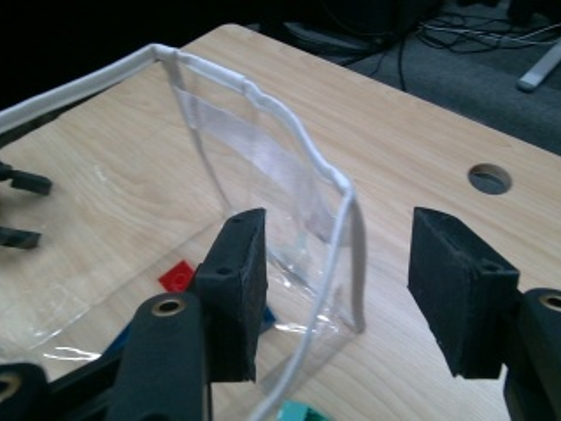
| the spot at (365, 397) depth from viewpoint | 30.6 cm |
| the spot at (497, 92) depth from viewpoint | 150.9 cm |
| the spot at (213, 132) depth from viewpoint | 29.7 cm |
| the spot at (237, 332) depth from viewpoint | 7.4 cm |
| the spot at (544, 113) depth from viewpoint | 140.3 cm |
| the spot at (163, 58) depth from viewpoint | 26.5 cm |
